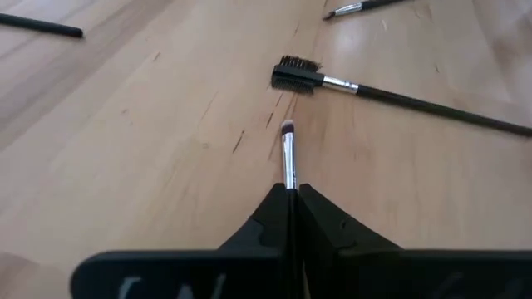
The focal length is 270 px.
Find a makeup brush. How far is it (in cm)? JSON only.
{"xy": [296, 77], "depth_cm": 15.8}
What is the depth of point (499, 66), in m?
0.20
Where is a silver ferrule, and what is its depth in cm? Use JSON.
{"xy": [335, 83], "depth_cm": 15.8}
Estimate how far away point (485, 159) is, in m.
0.14
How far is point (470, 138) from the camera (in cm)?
14.8
